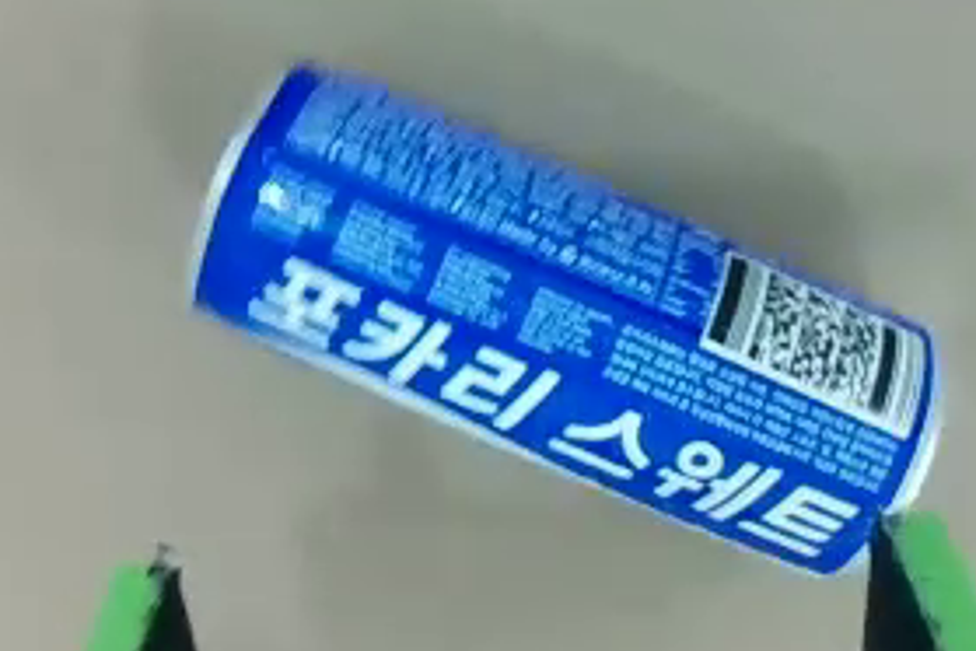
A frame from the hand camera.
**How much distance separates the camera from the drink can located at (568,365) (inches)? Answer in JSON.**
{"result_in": 7.9}

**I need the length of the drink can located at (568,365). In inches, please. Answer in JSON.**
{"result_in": 5.1}

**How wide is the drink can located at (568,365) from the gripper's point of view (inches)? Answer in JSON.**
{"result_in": 1.8}

